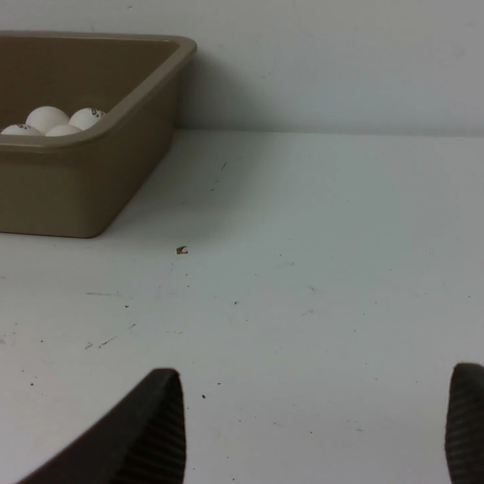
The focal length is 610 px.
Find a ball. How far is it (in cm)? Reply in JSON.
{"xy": [48, 116], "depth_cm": 54.0}
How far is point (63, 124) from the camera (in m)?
0.541
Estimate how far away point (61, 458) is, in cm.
8.4
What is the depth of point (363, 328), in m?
0.359
